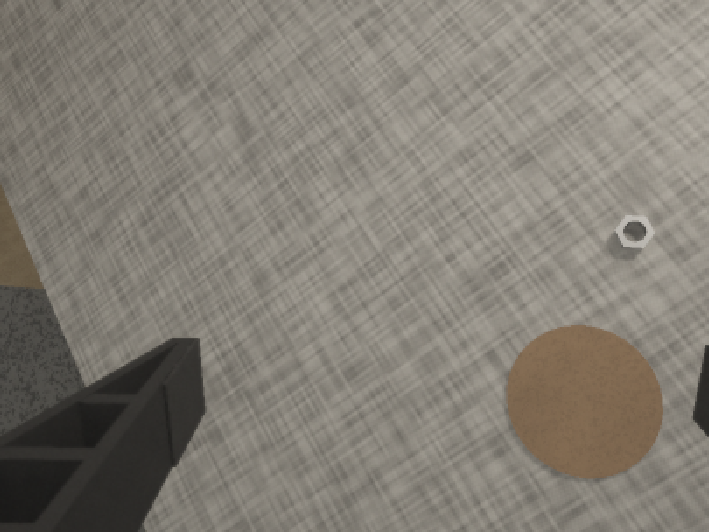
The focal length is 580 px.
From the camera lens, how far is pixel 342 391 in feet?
1.346

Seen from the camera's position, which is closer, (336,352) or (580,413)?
(580,413)

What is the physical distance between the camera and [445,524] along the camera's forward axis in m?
0.374

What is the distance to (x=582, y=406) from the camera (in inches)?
13.70

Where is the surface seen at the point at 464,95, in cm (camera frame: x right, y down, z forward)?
(7.8, -12.0, 40.1)

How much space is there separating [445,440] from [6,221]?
3.524 ft

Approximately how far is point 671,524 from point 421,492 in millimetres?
146

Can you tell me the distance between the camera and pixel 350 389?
1.338 feet

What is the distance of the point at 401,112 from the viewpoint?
41.7cm

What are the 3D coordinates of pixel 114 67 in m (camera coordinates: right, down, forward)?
(-0.215, -0.179, 0.525)

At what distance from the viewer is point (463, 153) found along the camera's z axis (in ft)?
1.301

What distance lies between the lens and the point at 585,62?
1.221ft

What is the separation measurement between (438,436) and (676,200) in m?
0.210

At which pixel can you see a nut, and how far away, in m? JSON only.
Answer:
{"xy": [639, 223], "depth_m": 0.343}

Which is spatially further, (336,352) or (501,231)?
(336,352)

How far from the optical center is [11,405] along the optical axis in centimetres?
150.7

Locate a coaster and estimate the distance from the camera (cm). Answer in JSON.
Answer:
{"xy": [585, 401], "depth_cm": 34.7}

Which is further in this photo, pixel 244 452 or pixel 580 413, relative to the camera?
pixel 244 452

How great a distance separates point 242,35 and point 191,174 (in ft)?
0.401
